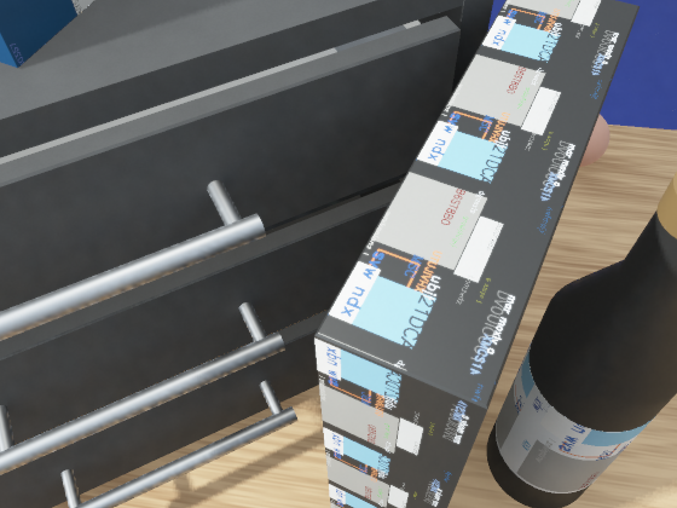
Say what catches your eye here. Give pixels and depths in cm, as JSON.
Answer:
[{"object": "box", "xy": [458, 264], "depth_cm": 21.9}, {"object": "bottle", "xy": [608, 353], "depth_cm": 32.0}]

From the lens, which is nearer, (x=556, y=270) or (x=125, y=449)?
(x=125, y=449)

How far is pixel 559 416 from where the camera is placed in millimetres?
367

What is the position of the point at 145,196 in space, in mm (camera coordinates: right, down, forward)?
(-83, -25, 290)

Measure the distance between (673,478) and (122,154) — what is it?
44.8 centimetres

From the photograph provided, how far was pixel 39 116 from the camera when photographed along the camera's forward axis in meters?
0.252

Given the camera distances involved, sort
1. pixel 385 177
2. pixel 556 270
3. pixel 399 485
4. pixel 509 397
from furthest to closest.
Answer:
pixel 556 270, pixel 509 397, pixel 385 177, pixel 399 485

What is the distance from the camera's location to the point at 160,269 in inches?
10.84

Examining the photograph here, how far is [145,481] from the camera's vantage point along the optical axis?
0.430 m

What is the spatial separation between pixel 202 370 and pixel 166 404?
0.089 m

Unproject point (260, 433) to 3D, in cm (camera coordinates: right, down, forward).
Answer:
(-5.2, 12.0, 45.0)

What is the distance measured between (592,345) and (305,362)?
216mm

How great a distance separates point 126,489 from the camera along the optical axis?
0.428 m

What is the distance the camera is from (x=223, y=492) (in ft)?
1.609

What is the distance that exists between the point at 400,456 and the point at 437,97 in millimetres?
173

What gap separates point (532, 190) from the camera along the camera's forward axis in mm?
237

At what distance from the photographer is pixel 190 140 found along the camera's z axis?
0.278 meters

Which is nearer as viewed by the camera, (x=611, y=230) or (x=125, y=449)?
(x=125, y=449)
